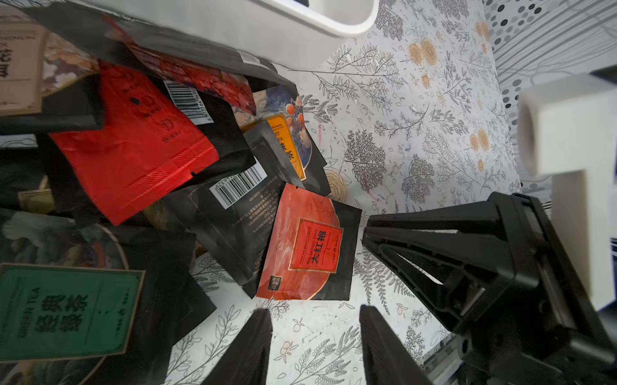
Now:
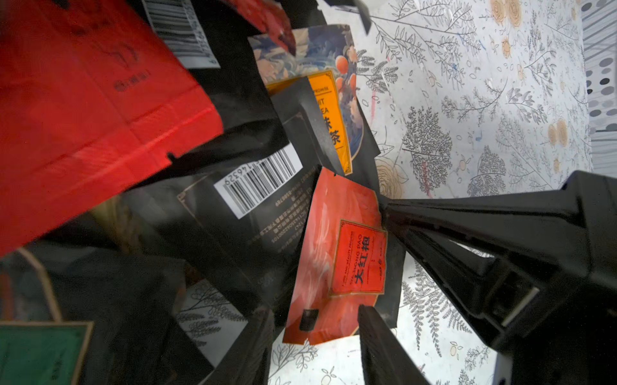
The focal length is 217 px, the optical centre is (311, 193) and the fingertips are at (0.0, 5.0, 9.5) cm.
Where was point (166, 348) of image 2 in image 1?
[187, 293]
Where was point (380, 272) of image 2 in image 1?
[333, 257]
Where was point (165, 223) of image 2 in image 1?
[180, 212]
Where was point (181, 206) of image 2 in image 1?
[190, 201]
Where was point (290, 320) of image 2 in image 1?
[261, 282]
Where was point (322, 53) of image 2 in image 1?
[276, 103]
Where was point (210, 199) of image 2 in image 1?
[206, 197]
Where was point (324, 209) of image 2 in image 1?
[288, 210]
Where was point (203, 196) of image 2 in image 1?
[202, 195]
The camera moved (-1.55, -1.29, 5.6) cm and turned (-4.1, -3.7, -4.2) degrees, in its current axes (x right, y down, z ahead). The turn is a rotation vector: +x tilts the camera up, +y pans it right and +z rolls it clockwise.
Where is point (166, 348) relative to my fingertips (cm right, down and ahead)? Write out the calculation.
Match in image 1: (187, 293)
Lens distortion: small
Corrected for the turn = (187, 293) rotated by (4.1, 3.7, 4.2) degrees = (202, 264)
Disparity in y = 264 - 348 = -84 px
Pixels from centre = 264 - 193 = 71 px
Depth = (focal length × move down - pixels from centre × move ahead) / disparity = (217 × (-1.29) - 71 × 5.6) / (-84) = (-279.93 - 397.6) / (-84) = -677.53 / (-84) = 8.1 cm
Right of the camera ≈ -5.4 cm
Down from the camera ≈ 5.4 cm
Offset = (right, down, depth) - fingertips = (-5.4, 5.4, 8.1) - (0.0, 5.0, 9.5) = (-5.4, 0.4, -1.4) cm
Is that point where the fingertips would close? no
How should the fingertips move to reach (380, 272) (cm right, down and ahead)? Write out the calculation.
Match in image 1: (333, 257)
Lens distortion: small
Corrected for the turn = (333, 257) rotated by (4.1, 3.7, 4.2) degrees = (343, 243)
Disparity in x = 343 - 380 = -37 px
Pixels from centre = 343 - 311 = 32 px
Depth = (focal length × move right - pixels from centre × move ahead) / disparity = (217 × (-1.55) - 32 × 5.6) / (-37) = (-336.35 - 179.2) / (-37) = -515.55 / (-37) = 13.9 cm
Right of the camera ≈ 4.4 cm
Down from the camera ≈ 4.7 cm
Offset = (right, down, depth) - fingertips = (4.4, 4.7, 13.9) - (0.0, 5.0, 9.5) = (4.4, -0.3, 4.4) cm
Is that point where the fingertips would close? no
